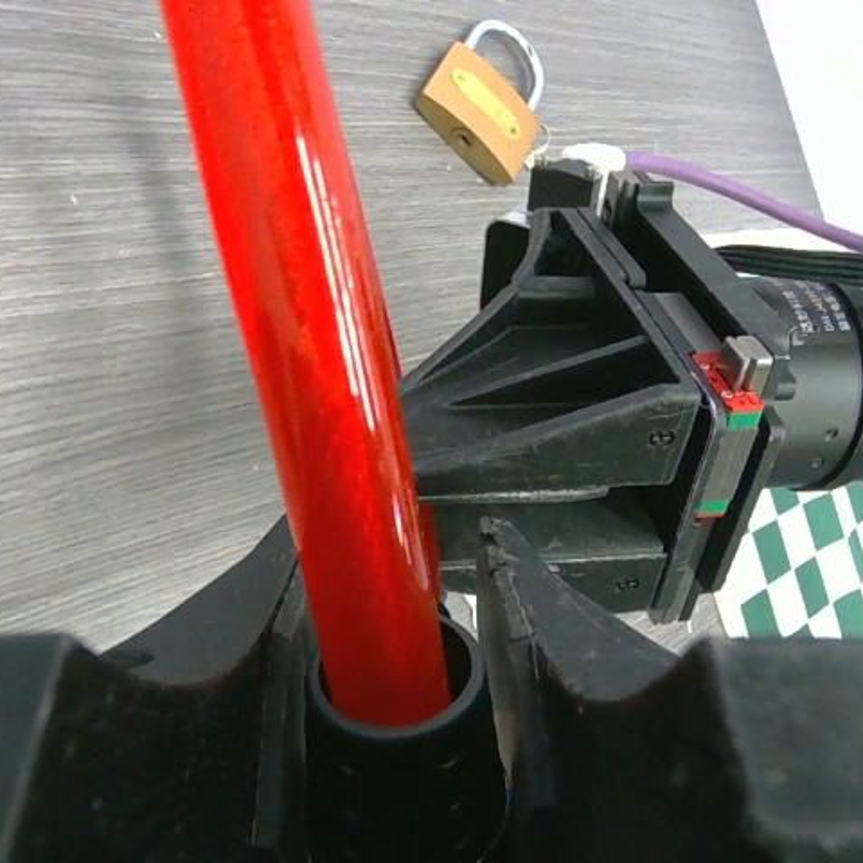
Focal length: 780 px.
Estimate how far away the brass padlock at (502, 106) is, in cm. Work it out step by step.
Real size ≈ 6.7 cm
Endpoints: (445, 54), (537, 138)
Size in the image = √((537 - 445)² + (138 - 54)²) = 125 px
Distance from the camera = focal length · real size / size in the image = 780 · 6.7 / 125 = 41.8 cm
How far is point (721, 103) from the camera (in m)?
0.617
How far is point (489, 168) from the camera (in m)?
0.420
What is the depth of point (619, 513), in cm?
17.3
